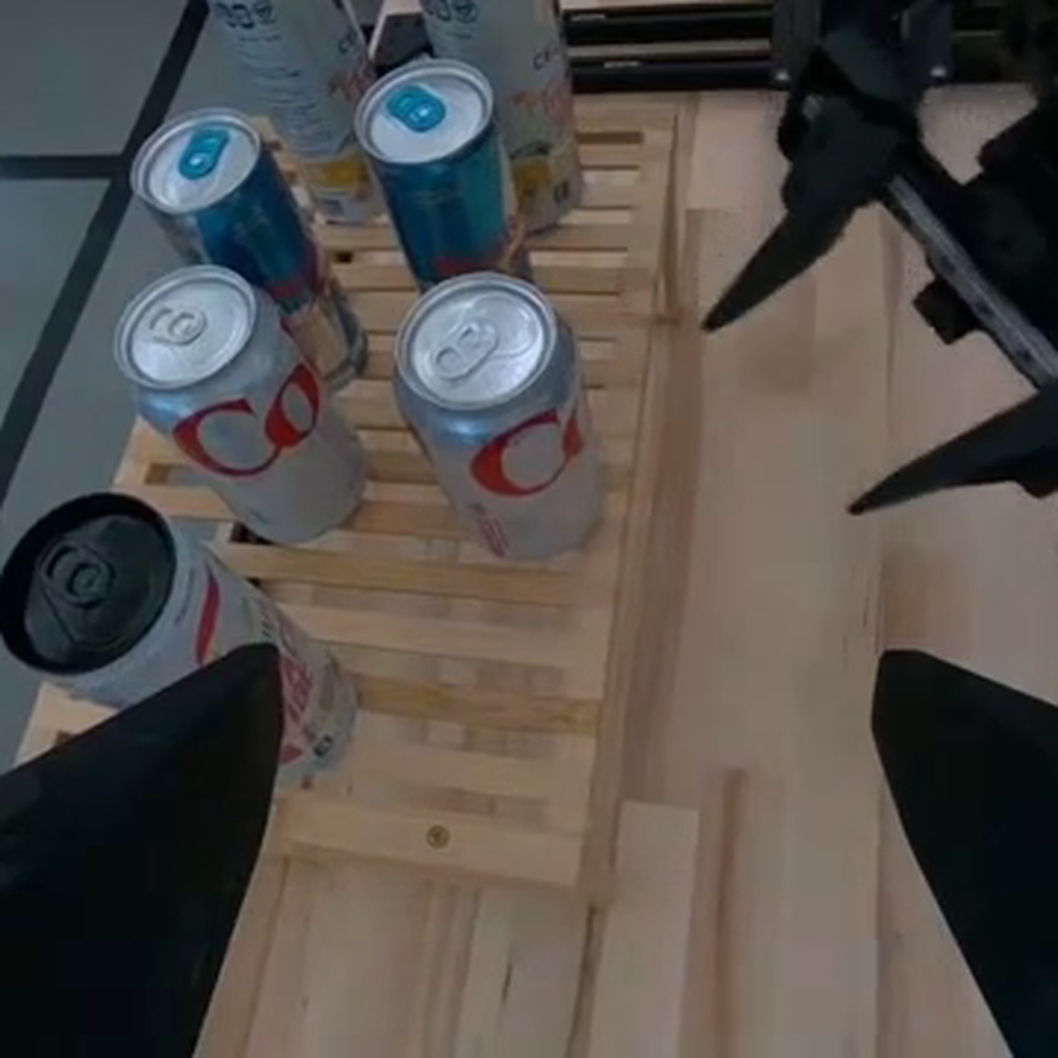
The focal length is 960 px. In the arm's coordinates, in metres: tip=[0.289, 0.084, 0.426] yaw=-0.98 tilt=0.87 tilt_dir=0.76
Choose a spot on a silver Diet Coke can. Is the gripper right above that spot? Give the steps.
Silver Diet Coke can: at (119, 602)
Spot straight below the gripper: (710, 981)
Error right in the image ≈ -0.142 m
Error up in the image ≈ 0.074 m
Image right, in the arm's axes = (cos(yaw), sin(yaw)) = (cos(-0.98), sin(-0.98)) = (0.557, -0.830)
Image up, in the arm's axes = (-sin(yaw), cos(yaw)) = (0.830, 0.557)
Move = error right × image right + error up × image up = -0.142 × (0.557, -0.830) + 0.074 × (0.830, 0.557) = (-0.018, 0.159) m
Goal = tip + move = (0.289, 0.084) + (-0.018, 0.159) = (0.271, 0.243) m
Length of the move = √((-0.018)² + 0.159²) = 0.160 m
Lined up (within 0.02 m)? 0.160 ≥ 0.02, so no
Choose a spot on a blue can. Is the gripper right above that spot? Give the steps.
Blue can: at (428, 110)
Spot straight below the gripper: (710, 981)
Error right in the image ≈ -0.066 m
Error up in the image ≈ 0.267 m
Image right, in the arm's axes = (cos(yaw), sin(yaw)) = (cos(-0.98), sin(-0.98)) = (0.557, -0.830)
Image up, in the arm's axes = (-sin(yaw), cos(yaw)) = (0.830, 0.557)
Move = error right × image right + error up × image up = -0.066 × (0.557, -0.830) + 0.267 × (0.830, 0.557) = (0.185, 0.203) m
Goal = tip + move = (0.289, 0.084) + (0.185, 0.203) = (0.474, 0.287) m
Length of the move = √(0.185² + 0.203²) = 0.275 m
Lined up (within 0.02 m)? 0.275 ≥ 0.02, so no
